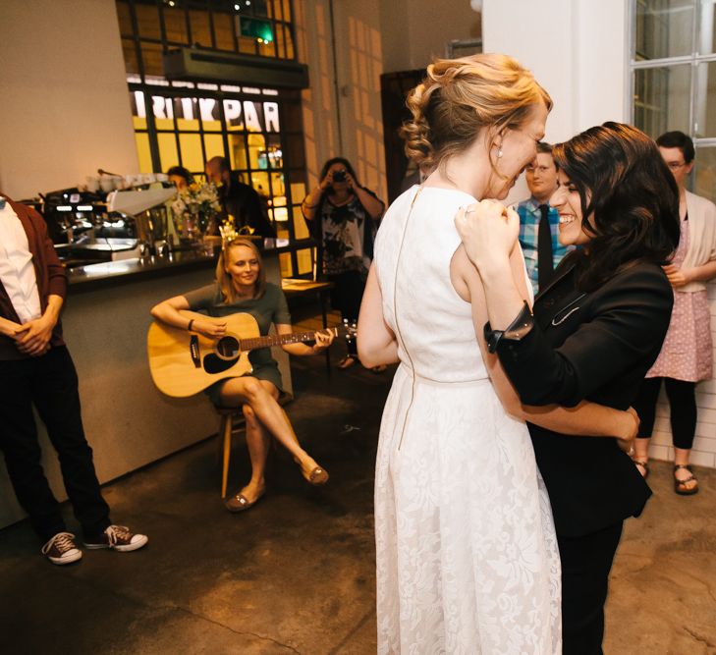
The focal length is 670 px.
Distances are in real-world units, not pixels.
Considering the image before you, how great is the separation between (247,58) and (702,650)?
6901 mm

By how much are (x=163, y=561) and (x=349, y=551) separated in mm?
805

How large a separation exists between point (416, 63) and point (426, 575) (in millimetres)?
8089

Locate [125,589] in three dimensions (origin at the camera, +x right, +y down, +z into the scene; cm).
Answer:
(-94, 106, 271)

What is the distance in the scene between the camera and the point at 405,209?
1362 mm

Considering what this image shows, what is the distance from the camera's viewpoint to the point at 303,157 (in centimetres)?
868

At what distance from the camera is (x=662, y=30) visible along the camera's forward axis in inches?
123

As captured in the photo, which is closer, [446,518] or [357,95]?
[446,518]

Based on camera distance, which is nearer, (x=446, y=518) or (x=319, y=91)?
(x=446, y=518)

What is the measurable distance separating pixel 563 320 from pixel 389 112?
24.0 feet

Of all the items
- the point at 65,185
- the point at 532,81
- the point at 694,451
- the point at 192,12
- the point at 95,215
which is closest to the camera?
the point at 532,81

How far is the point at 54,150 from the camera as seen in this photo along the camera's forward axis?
230 inches

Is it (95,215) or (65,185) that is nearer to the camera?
(95,215)

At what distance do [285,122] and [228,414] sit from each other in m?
6.00

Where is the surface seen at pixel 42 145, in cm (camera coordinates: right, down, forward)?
(-271, -156, 576)

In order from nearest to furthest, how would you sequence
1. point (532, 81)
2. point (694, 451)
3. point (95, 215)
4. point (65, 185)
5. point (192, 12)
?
point (532, 81), point (694, 451), point (95, 215), point (65, 185), point (192, 12)

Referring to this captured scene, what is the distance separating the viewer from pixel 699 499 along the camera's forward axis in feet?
10.2

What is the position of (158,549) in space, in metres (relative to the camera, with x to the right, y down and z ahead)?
(-0.89, 0.99, 2.99)

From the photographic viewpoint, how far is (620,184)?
1.30 metres

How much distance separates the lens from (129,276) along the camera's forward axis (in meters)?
3.54

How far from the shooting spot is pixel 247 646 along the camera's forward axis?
7.62 ft

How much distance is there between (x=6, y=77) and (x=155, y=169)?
184 cm

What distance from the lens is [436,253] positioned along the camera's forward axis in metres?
1.25
